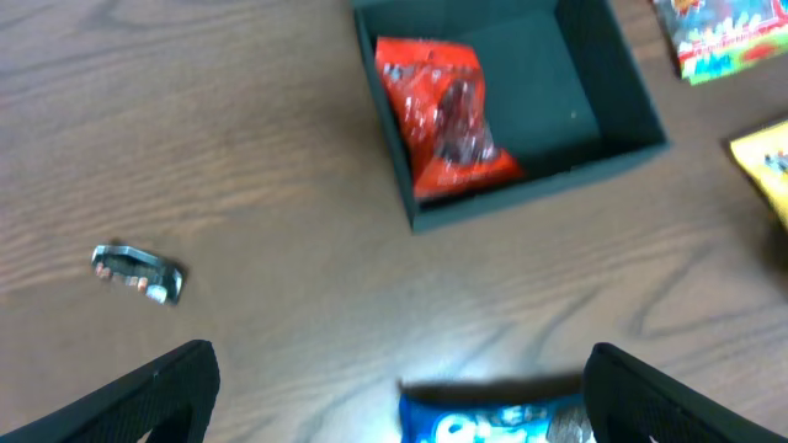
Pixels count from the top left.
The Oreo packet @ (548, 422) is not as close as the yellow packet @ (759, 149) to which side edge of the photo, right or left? Right
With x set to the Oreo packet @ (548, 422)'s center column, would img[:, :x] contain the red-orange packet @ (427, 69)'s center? Yes
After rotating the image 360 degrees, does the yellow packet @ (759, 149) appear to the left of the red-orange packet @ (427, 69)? No
